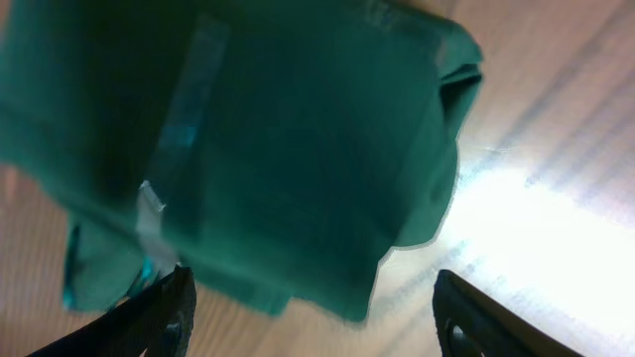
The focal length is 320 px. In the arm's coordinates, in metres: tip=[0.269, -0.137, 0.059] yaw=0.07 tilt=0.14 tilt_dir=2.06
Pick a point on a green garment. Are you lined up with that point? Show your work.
Green garment: at (318, 174)
Where the gripper would land: (318, 252)
Gap right in the picture ≈ 0.000 m
Gap up in the picture ≈ 0.028 m
Picture right, in the arm's axes = (cos(yaw), sin(yaw)) = (cos(0.07), sin(0.07)) = (0.998, 0.070)
Picture up, in the arm's axes = (-sin(yaw), cos(yaw)) = (-0.070, 0.998)
Move = gap right × picture right + gap up × picture up = 0.000 × (0.998, 0.070) + 0.028 × (-0.070, 0.998) = (-0.002, 0.028) m
Target = tip + move = (0.269, -0.137) + (-0.002, 0.028) = (0.267, -0.109) m
Length of the move = √((-0.002)² + 0.028²) = 0.028 m
Lined up (within 0.02 m)? 0.028 ≥ 0.02, so no
